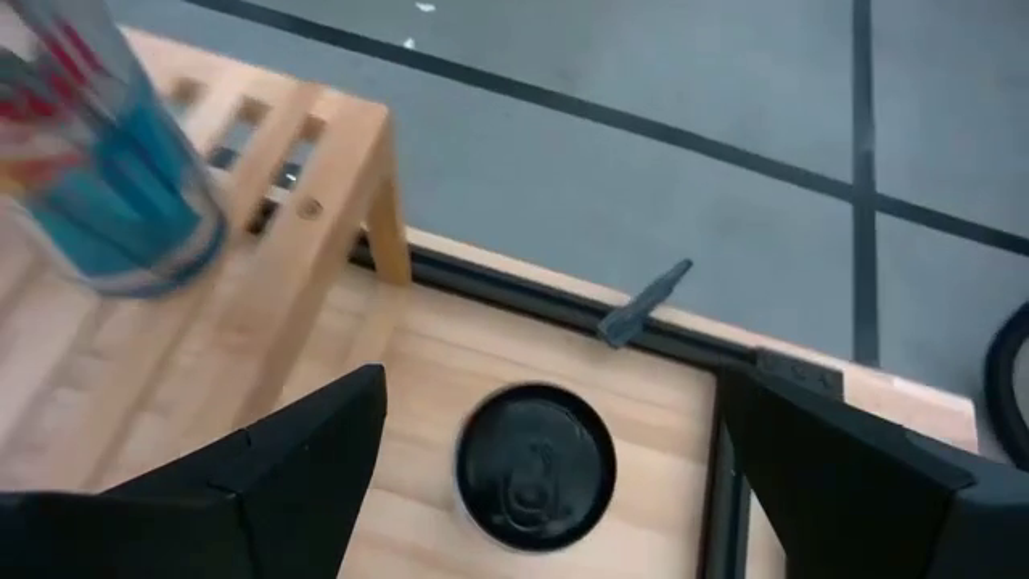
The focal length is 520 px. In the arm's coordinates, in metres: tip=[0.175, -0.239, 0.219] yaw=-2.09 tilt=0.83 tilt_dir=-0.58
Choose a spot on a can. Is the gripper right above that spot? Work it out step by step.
Can: pixel (534, 455)
Where the gripper would land: (520, 451)
Gap right in the image ≈ 0.005 m
Gap up in the image ≈ -0.001 m
Image right, in the arm's axes = (cos(yaw), sin(yaw)) = (cos(-2.09), sin(-2.09)) = (-0.496, -0.868)
Image up, in the arm's axes = (-sin(yaw), cos(yaw)) = (0.868, -0.496)
Move = gap right × image right + gap up × image up = 0.005 × (-0.496, -0.868) + (-0.001) × (0.868, -0.496) = (-0.003, -0.004) m
Goal = tip + move = (0.175, -0.239) + (-0.003, -0.004) = (0.172, -0.243) m
Length of the move = √((-0.003)² + (-0.004)²) = 0.005 m
Lined up (within 0.02 m)? 0.005 < 0.02, so yes
